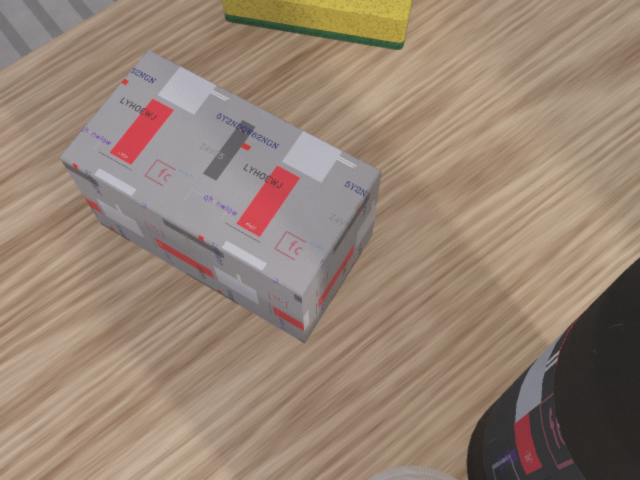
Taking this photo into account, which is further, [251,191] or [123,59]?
[123,59]

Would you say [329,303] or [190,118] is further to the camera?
[329,303]

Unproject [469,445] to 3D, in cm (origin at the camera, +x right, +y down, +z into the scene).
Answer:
(6.9, 9.5, 36.7)

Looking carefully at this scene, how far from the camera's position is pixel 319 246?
330 millimetres

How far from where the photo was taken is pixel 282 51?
0.457 m

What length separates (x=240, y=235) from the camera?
0.332 metres

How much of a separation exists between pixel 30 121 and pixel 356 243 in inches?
7.82

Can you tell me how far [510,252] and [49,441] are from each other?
24.3cm

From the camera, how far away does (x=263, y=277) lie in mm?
331

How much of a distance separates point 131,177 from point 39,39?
104.4 centimetres

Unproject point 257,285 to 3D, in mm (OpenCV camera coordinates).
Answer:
(-27, 20, 346)

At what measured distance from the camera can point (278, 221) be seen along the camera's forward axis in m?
0.335

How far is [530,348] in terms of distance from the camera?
0.388 m

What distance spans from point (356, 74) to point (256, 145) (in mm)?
124

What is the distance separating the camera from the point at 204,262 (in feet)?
1.192

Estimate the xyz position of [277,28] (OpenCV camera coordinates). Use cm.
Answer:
(-2.5, -12.2, 46.0)

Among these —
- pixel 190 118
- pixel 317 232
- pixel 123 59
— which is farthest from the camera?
pixel 123 59

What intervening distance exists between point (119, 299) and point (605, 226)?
0.252m

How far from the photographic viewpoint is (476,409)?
377 millimetres

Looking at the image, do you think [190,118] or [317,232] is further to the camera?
[190,118]

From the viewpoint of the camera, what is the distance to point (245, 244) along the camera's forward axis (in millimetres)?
331

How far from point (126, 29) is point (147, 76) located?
4.56 inches

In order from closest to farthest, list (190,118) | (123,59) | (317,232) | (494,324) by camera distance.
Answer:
(317,232), (190,118), (494,324), (123,59)
